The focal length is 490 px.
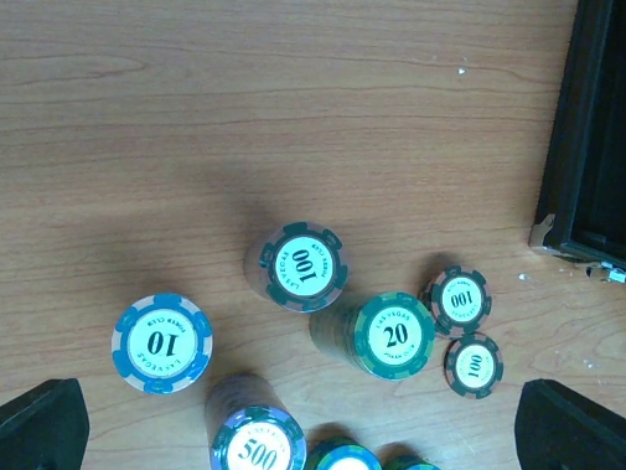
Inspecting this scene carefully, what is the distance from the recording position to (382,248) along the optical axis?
0.966 feet

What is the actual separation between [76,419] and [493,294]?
0.272 m

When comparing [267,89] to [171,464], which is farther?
[267,89]

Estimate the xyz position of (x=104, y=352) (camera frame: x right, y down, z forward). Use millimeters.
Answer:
(-109, 62, 249)

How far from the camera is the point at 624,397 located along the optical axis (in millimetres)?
328

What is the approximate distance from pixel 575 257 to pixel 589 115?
3.49 inches

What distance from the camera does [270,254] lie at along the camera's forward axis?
20.8 centimetres

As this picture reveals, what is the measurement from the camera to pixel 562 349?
319 millimetres

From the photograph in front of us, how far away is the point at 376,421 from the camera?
0.283 meters

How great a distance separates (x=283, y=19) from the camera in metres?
0.292

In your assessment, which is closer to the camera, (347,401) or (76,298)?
(76,298)

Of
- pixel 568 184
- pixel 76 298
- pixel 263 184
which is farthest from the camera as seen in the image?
pixel 568 184

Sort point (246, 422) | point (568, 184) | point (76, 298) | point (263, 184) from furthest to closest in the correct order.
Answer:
point (568, 184), point (263, 184), point (76, 298), point (246, 422)

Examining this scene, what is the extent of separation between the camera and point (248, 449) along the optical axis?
0.196 m

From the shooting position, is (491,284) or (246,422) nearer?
(246,422)

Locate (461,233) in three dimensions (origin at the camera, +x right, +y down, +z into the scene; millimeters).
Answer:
(94, -1, 309)

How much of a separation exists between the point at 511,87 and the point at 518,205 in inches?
3.16

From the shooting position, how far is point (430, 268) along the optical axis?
11.86 inches

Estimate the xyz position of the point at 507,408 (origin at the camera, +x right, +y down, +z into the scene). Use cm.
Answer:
(12.2, 10.8, 30.5)

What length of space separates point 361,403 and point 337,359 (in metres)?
0.049

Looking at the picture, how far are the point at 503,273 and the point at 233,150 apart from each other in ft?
0.613

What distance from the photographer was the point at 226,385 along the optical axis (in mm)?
246

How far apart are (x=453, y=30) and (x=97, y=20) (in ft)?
0.725
